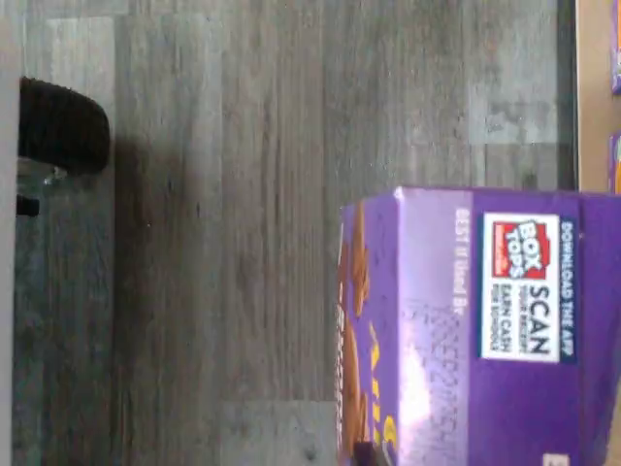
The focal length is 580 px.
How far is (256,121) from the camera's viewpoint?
58.4 centimetres

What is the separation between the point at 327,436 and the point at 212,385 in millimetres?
122

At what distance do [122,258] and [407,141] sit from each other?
306mm

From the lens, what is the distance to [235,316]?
1.893ft

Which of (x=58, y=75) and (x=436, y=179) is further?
(x=58, y=75)

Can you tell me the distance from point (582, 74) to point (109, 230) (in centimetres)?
46.2

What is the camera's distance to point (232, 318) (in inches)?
22.72

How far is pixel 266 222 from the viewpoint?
57.8 centimetres

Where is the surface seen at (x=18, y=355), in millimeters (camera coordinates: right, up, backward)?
(-303, -113, -595)

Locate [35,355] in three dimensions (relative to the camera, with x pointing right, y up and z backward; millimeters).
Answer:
(-286, -113, -594)

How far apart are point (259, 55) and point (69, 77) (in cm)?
19.7

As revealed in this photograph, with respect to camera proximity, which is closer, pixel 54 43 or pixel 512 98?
pixel 512 98

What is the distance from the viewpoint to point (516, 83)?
56.3cm

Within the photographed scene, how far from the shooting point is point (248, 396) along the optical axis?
0.572 m

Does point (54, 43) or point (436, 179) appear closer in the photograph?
point (436, 179)

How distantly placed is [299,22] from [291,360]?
13.13 inches

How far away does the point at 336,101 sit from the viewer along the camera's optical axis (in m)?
0.578

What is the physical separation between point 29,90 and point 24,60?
218 millimetres

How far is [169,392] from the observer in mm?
579

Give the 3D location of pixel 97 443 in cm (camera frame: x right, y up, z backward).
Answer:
(-21.9, -19.7, -58.4)

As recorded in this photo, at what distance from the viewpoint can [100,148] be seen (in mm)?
511
